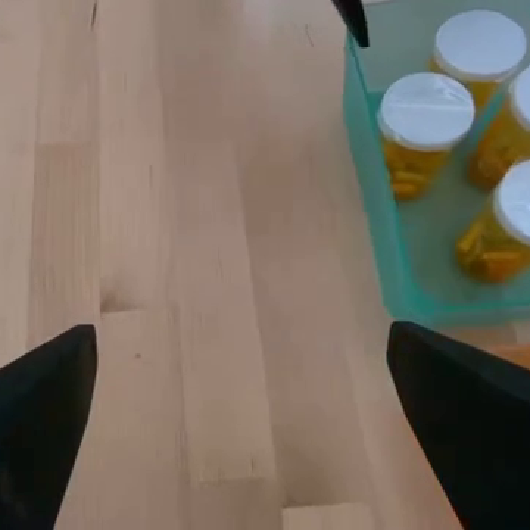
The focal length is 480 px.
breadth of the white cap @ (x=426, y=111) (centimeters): 4.5
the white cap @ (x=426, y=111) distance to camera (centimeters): 24.1
